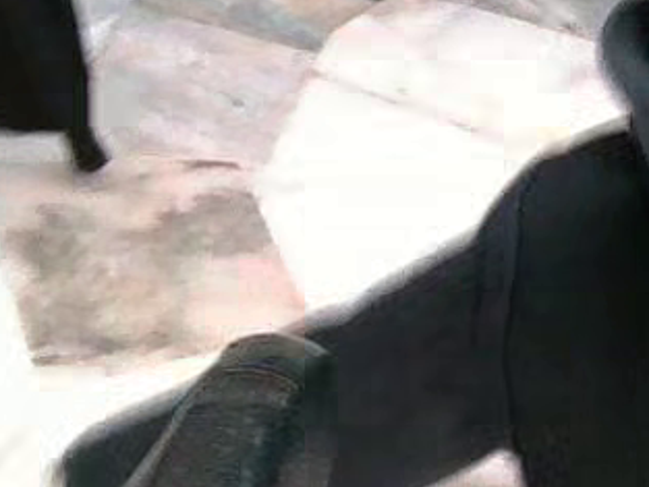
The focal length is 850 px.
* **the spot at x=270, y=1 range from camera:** 1.36 m.
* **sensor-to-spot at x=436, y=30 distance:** 1.30 m.
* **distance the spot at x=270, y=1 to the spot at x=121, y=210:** 0.44 m.
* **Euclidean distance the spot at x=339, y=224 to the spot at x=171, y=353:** 0.26 m.
